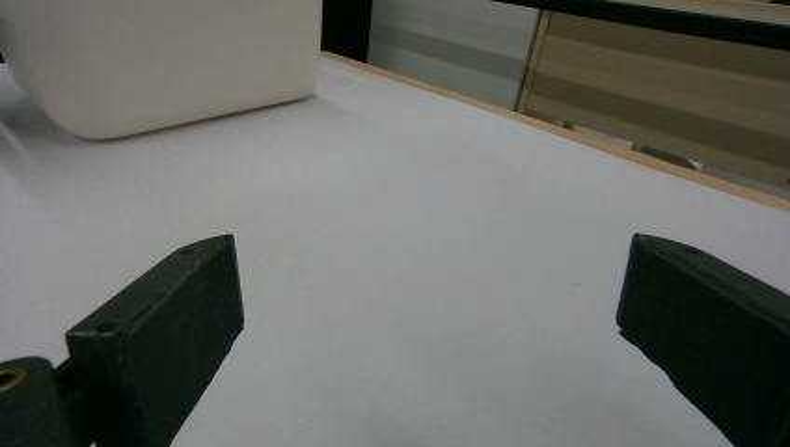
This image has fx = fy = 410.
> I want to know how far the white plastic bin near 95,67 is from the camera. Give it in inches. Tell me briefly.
11.1 inches.
